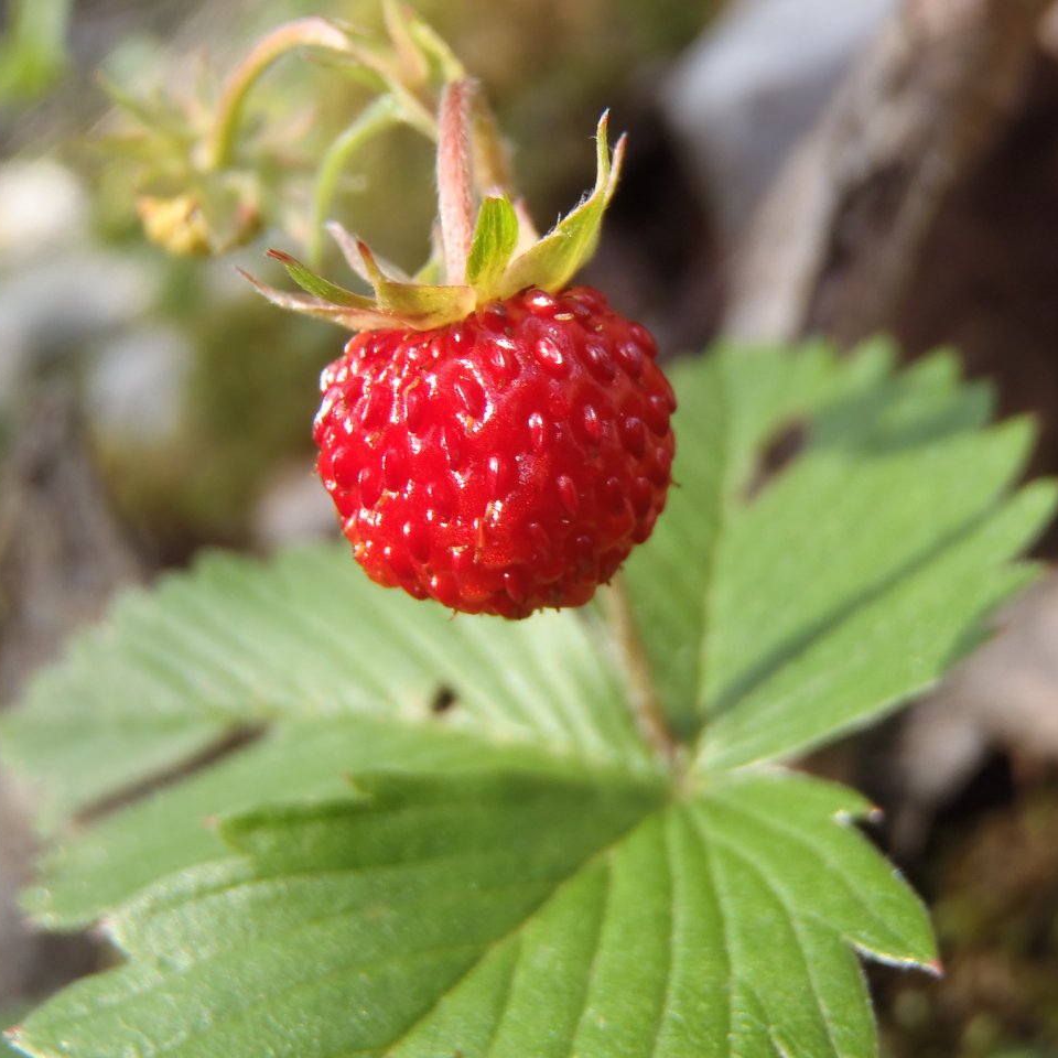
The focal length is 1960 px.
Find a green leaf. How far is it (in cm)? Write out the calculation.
Location: (300, 676)
Opposite edges: (0, 721), (610, 670)
Size in the image = √((610 - 0)² + (721 - 670)²) = 612 px
Real size ≈ 2.9 cm
Depth = focal length × real size / size in the image = 1960 × 2.9 / 612 = 9.3 cm
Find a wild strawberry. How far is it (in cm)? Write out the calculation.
Location: (489, 402)
Opposite edges: (456, 81), (515, 614)
Size in the image = √((515 - 456)² + (614 - 81)²) = 536 px
Real size ≈ 1.7 cm
Depth = focal length × real size / size in the image = 1960 × 1.7 / 536 = 6.2 cm
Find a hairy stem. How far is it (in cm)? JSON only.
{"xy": [456, 176], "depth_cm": 6.4}
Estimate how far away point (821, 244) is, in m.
0.11
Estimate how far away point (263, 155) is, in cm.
7.7
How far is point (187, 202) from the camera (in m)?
0.07
